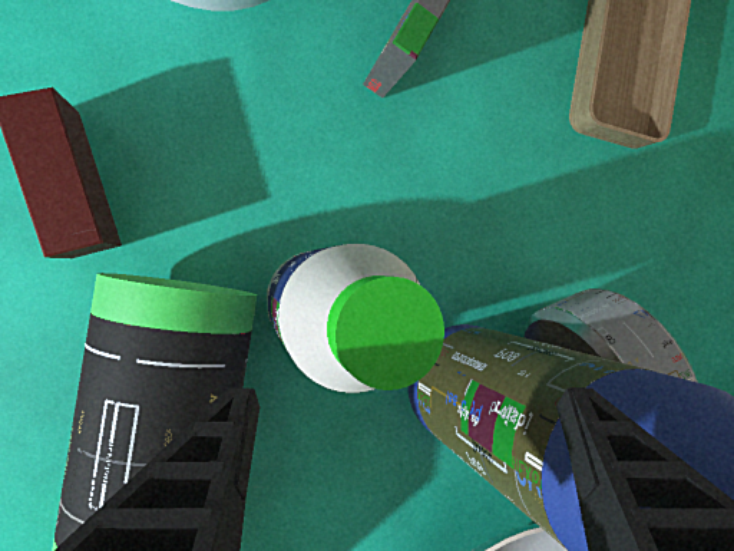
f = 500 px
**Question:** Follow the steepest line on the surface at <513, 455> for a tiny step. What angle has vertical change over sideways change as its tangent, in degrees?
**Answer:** 90 degrees

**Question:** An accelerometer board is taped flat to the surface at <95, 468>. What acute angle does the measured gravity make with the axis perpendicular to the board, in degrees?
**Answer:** 32 degrees

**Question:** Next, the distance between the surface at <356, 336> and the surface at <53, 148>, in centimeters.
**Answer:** 14.7 centimeters

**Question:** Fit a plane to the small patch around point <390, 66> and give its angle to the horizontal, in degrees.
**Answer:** 90 degrees

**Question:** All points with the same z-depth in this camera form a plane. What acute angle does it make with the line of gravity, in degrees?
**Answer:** 75 degrees

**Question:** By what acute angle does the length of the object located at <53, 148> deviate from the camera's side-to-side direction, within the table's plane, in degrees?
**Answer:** 74 degrees

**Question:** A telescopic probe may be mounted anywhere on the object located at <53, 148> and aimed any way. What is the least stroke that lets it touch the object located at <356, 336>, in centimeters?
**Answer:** 6.9 centimeters

